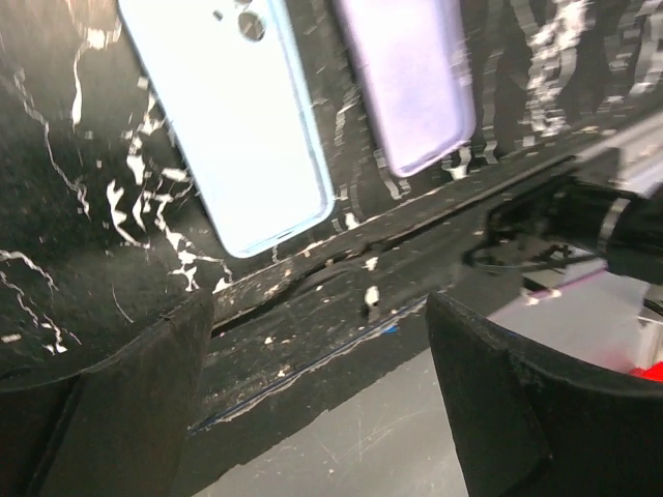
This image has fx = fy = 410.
(1) Teleop check — nudging the hand 29 centimetres forward, would it still be short of the case?
Solution: nope
(2) Where does the case sit, left or right, with respect to the gripper?
Solution: left
